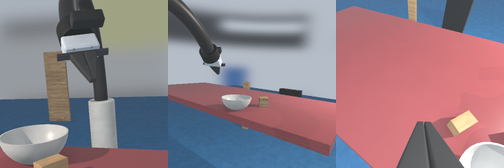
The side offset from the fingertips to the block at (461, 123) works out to 8.3 cm right.
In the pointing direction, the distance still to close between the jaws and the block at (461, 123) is 9.3 cm.
